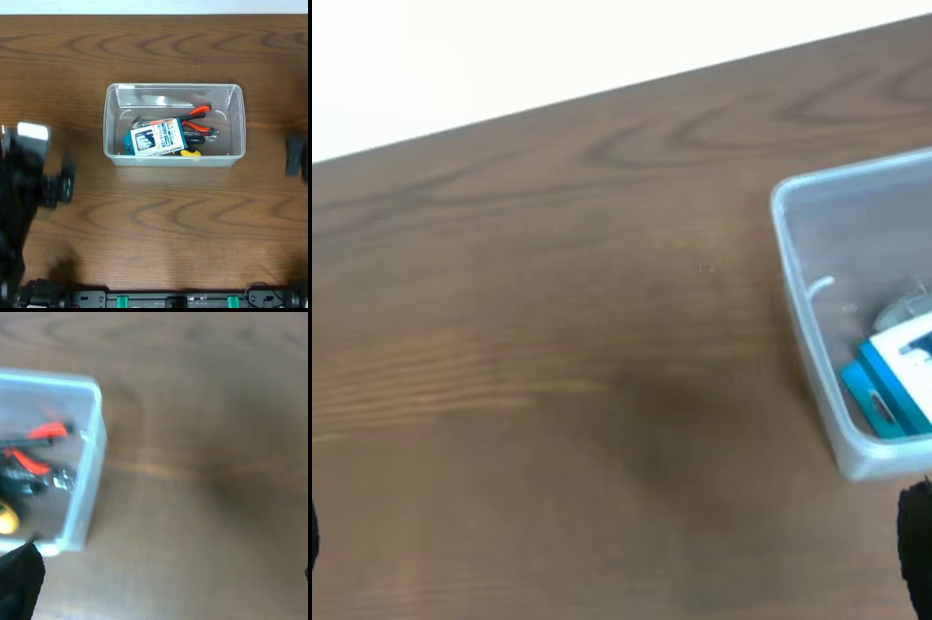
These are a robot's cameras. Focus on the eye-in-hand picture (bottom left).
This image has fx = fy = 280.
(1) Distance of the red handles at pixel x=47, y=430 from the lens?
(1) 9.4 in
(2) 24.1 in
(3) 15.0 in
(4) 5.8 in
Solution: 3
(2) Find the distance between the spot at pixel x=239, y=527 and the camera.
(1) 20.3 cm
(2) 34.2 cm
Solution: 2
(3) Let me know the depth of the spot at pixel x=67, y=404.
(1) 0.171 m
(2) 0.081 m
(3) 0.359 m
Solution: 3
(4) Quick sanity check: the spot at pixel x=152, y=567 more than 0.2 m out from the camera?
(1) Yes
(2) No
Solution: 1
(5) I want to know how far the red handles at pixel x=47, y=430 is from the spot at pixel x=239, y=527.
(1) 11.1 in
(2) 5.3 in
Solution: 1
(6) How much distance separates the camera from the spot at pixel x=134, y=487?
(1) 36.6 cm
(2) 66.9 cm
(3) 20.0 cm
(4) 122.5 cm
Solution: 1
